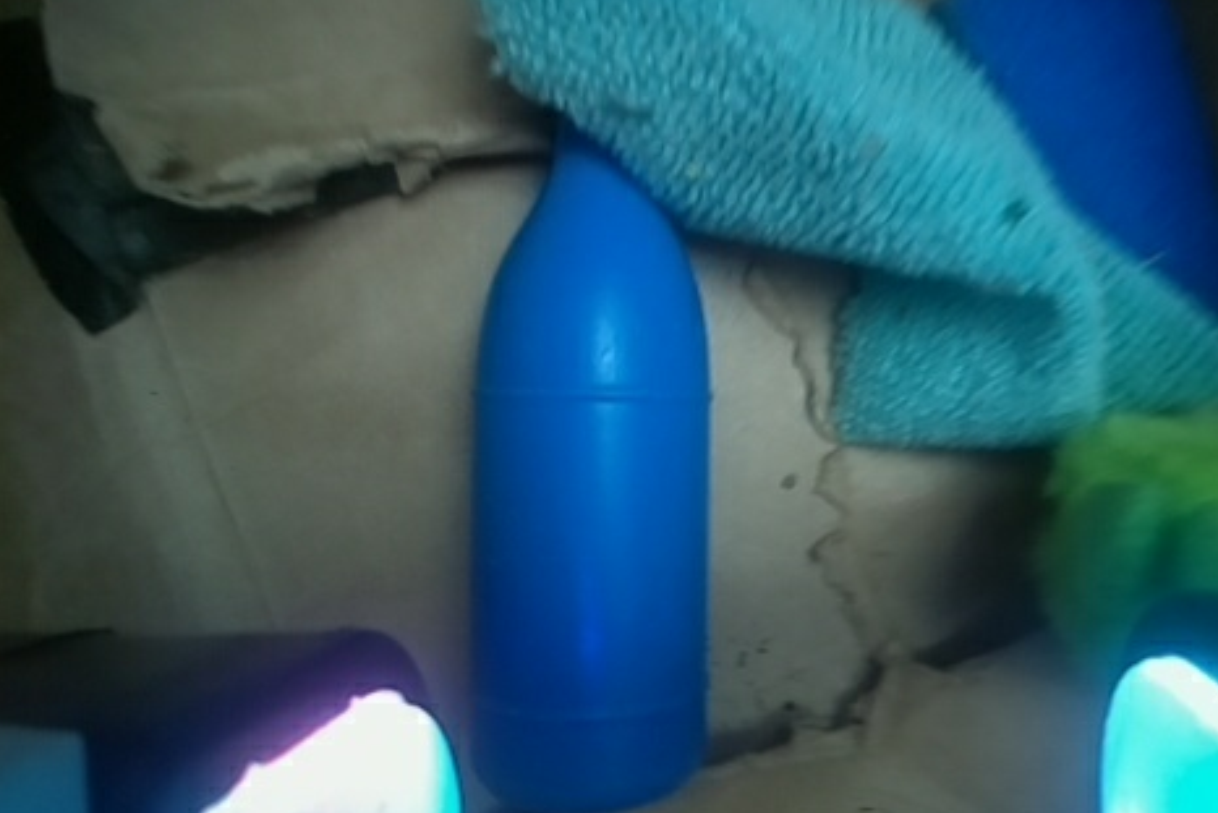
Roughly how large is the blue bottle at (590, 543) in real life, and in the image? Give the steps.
Actual span ~ 9.0 cm
Opposite edges: (590, 142), (590, 811)
Span in the image = 811 - 142 = 669 px
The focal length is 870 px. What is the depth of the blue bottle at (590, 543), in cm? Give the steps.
Depth = focal length * actual span / span in the image = 870 * 9.0 / 669 = 11.7 cm
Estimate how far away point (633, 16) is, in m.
0.103
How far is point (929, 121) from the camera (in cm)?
10.6
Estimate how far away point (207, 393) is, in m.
0.132
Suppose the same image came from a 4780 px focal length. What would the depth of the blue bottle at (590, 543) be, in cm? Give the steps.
Depth = focal length * actual span / span in the image = 4780 * 9.0 / 669 = 64.3 cm
